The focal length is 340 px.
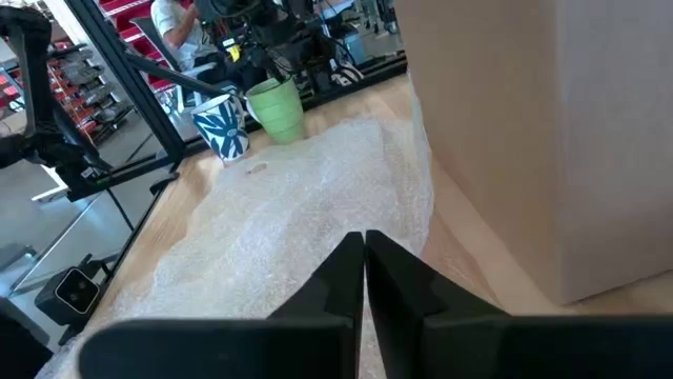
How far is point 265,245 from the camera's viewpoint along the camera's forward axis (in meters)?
0.393

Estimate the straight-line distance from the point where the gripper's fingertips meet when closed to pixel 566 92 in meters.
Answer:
0.101

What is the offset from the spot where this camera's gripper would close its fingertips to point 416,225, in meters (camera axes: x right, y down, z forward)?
(0.071, 0.017, 0.230)

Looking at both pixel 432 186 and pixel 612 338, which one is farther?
pixel 432 186

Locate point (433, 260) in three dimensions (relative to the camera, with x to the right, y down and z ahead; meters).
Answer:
(0.087, 0.062, 0.300)

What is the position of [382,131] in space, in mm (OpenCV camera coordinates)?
(73, -91, 527)

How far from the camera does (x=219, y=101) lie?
626 mm

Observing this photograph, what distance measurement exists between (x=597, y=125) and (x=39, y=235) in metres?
3.482

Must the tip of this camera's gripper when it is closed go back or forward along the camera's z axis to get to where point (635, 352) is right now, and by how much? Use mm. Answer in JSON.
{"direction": "back", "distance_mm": 74}

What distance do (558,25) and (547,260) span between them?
0.486ft

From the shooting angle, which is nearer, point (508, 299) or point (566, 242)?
point (566, 242)

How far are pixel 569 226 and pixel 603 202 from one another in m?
0.019

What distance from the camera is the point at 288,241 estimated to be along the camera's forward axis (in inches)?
15.13

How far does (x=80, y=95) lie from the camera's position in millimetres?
3506

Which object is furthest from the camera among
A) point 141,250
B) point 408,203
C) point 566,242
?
point 141,250

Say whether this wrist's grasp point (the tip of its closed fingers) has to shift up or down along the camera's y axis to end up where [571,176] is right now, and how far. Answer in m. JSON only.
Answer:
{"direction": "up", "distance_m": 0.025}

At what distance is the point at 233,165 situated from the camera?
2.011 ft

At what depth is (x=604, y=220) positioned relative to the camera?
0.577 ft

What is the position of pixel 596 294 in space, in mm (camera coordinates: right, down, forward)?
(175, 69, 226)

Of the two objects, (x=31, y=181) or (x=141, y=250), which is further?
(x=31, y=181)

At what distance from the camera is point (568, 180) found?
0.159m

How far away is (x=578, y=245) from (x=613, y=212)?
0.083ft

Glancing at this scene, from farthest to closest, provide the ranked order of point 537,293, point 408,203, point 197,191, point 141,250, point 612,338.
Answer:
1. point 197,191
2. point 141,250
3. point 408,203
4. point 537,293
5. point 612,338

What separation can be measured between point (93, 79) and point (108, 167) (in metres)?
3.676

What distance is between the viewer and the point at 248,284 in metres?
0.349

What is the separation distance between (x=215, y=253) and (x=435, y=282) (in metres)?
0.387

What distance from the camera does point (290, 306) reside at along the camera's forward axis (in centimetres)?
6.0
